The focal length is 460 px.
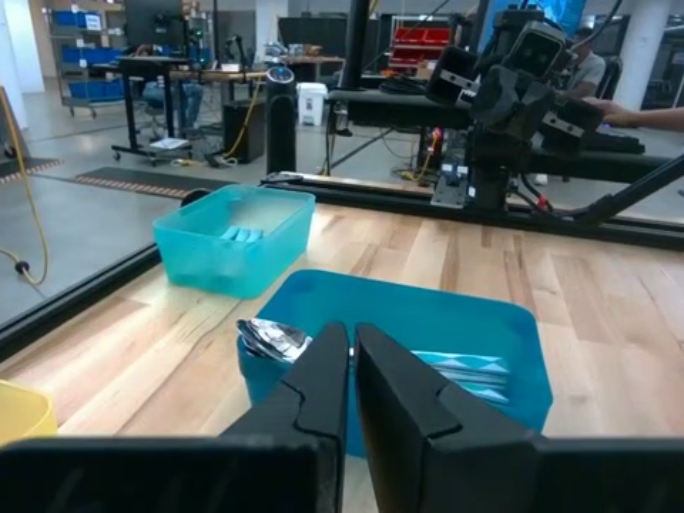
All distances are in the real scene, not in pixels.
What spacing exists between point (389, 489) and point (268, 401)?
0.03 meters

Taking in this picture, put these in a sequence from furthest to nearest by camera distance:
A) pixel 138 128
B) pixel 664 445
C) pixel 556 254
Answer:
pixel 138 128 > pixel 556 254 > pixel 664 445

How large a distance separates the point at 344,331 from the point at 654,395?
1.215 ft

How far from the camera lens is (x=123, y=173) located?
157.32 inches

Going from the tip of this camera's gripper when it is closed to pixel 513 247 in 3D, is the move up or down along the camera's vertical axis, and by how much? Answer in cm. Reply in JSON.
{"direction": "up", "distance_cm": 3.3}

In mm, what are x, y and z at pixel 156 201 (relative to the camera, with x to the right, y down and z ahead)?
(-1389, -409, 3350)

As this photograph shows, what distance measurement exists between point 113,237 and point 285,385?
9.862 feet

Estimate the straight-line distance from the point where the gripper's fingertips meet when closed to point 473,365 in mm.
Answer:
249

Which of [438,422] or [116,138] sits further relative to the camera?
[116,138]

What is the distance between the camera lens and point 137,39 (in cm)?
390.2

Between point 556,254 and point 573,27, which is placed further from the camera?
point 573,27

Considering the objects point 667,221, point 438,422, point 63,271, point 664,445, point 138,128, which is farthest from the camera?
point 138,128

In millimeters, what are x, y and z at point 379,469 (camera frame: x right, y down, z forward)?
(7, 37, 81)

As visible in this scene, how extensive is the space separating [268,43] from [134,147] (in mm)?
2015

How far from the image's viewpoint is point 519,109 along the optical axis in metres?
0.48

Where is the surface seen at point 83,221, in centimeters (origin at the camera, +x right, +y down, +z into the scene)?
(-170.6, -23.1, 291.6)

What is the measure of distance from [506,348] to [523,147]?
1.362 ft

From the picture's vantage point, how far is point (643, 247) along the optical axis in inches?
26.41

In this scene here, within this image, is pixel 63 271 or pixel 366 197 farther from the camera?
pixel 63 271

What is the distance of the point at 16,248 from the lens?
248.9 cm

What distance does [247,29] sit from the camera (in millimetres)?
5184

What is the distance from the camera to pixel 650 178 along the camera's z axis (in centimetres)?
65.2

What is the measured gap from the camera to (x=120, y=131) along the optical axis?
5.14 metres

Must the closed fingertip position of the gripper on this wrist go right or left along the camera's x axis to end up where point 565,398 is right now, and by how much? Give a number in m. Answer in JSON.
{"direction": "right", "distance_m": 0.166}

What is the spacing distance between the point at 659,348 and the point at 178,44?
14.370 feet

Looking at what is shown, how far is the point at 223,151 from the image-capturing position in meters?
4.53

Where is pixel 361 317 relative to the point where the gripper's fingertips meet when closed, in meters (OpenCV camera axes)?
(0.013, 0.029, 0.270)
